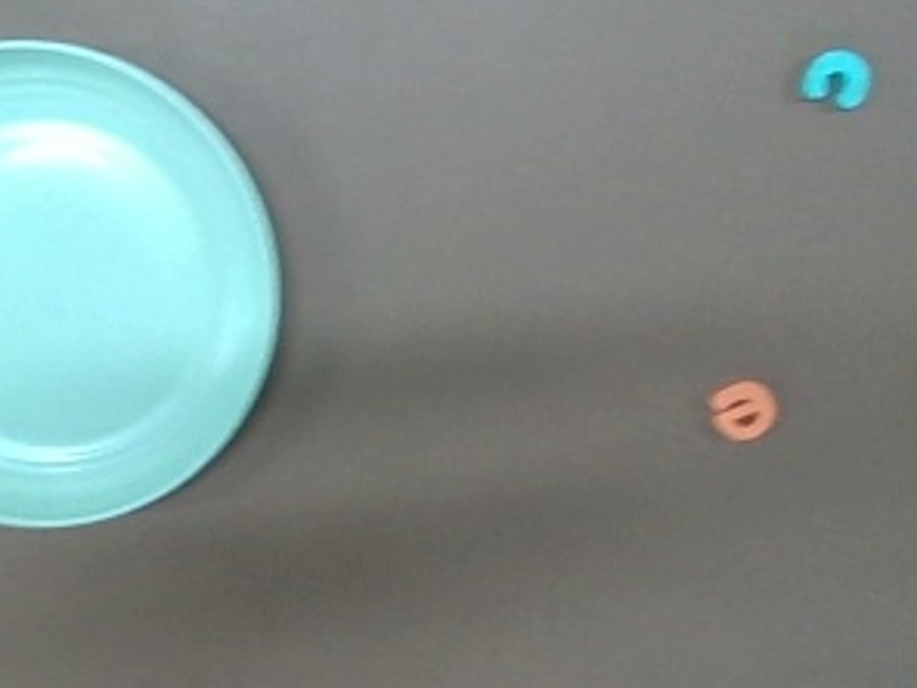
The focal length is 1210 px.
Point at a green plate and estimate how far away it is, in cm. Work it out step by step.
Position in the image: (38, 274)
Endpoints: (32, 41), (32, 525)
Size in the image = 525 − 41 = 484 px
True size ≈ 19.7 cm
Depth = focal length × true size ÷ size in the image = 1210 × 19.7 ÷ 484 = 49.2 cm
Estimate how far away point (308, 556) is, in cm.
52.8
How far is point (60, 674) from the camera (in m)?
0.54
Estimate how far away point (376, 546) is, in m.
0.53
